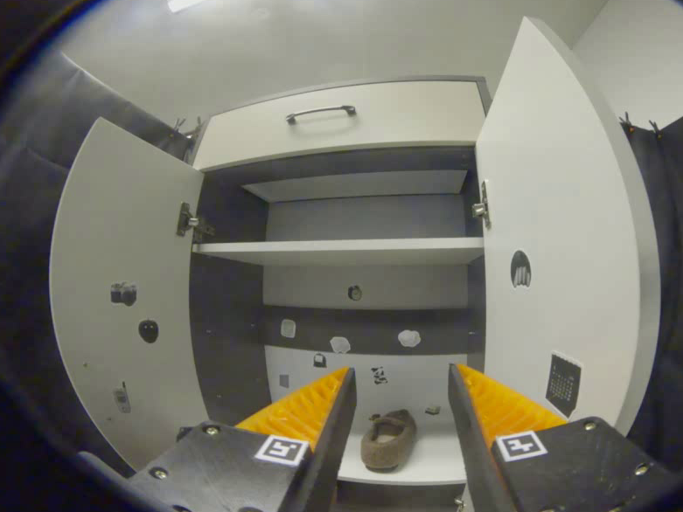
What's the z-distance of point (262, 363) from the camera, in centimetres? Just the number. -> 64.6
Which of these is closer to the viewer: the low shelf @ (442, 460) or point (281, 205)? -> low shelf @ (442, 460)
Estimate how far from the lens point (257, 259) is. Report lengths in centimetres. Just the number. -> 53.7
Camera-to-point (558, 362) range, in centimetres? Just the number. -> 11.8
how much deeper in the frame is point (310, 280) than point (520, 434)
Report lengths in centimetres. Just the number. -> 60.8
